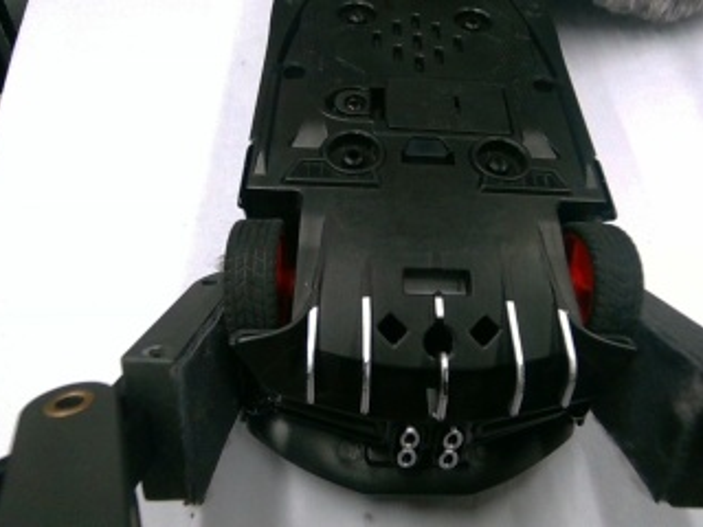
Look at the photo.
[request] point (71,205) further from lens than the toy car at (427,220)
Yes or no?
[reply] yes
